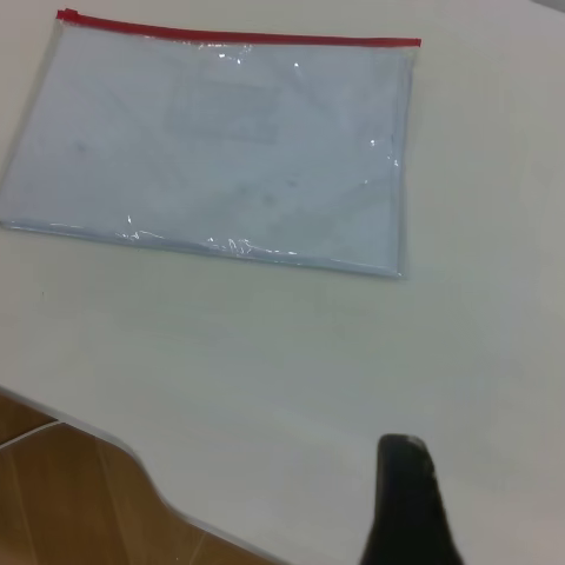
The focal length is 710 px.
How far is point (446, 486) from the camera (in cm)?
46.1
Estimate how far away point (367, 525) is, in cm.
44.5
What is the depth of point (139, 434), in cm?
46.4
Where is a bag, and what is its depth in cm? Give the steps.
Position in the image: (219, 146)
Opposite edges: (21, 126), (403, 158)
Size in pixels = √((403 - 21)² + (158 - 126)²) = 383 px
True size ≈ 31.4 cm
Depth = focal length · true size / size in pixels = 710 · 31.4 / 383 = 58.2 cm
